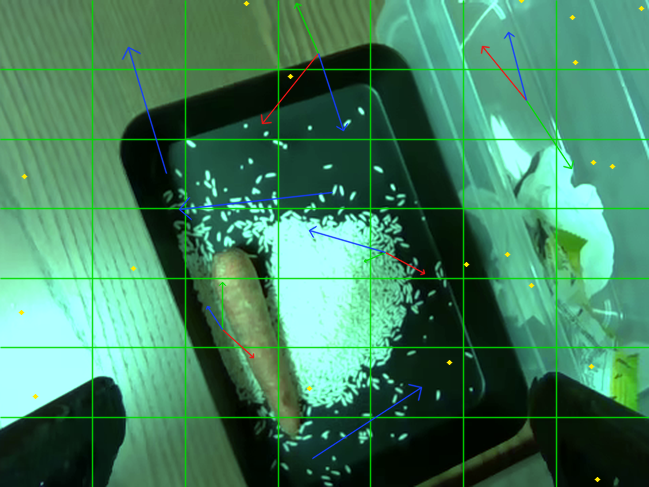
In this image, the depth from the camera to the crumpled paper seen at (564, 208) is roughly 31cm.
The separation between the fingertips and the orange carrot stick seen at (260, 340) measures 18cm.
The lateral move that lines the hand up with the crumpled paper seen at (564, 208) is 17cm to the right.
